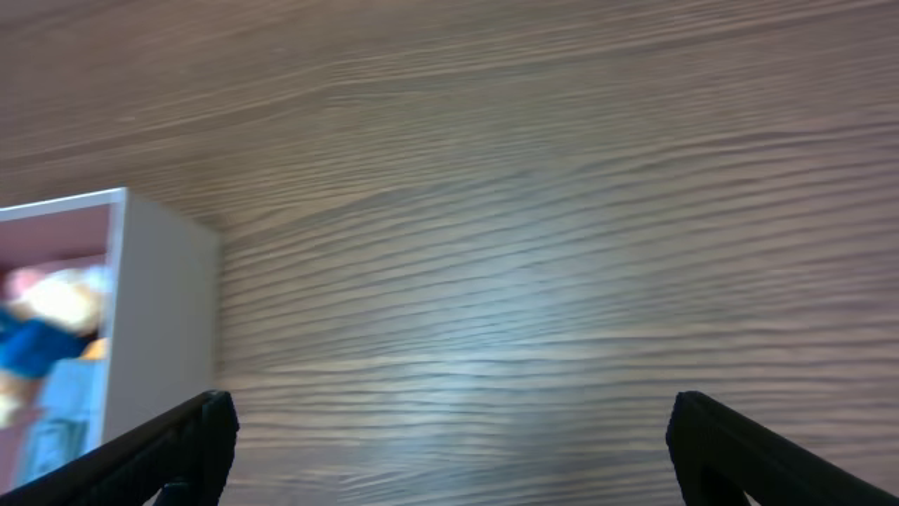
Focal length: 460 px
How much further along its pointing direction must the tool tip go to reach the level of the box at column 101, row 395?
0.109 meters
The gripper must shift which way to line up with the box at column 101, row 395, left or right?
left
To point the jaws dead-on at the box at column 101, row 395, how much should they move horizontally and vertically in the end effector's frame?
0.179 meters to the left / 0.095 meters down
